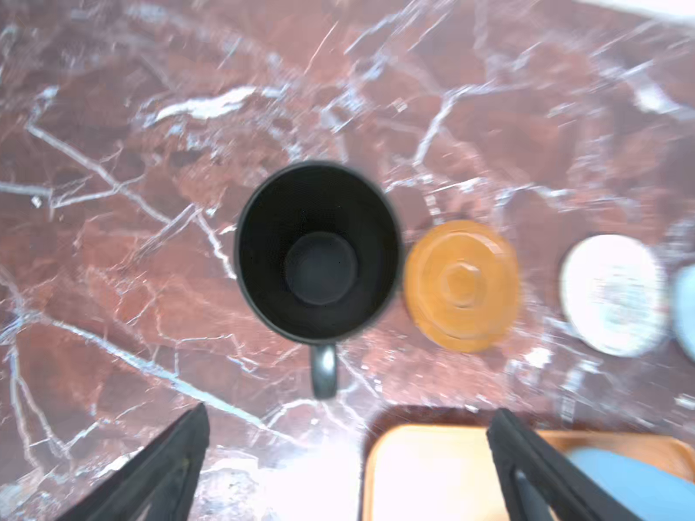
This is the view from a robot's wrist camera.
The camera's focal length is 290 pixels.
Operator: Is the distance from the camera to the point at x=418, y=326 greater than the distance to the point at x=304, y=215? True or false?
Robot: true
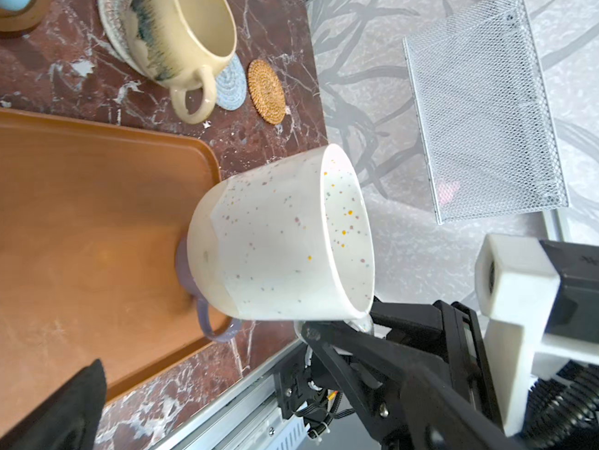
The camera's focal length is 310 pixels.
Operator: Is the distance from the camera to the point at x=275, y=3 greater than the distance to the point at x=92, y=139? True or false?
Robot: true
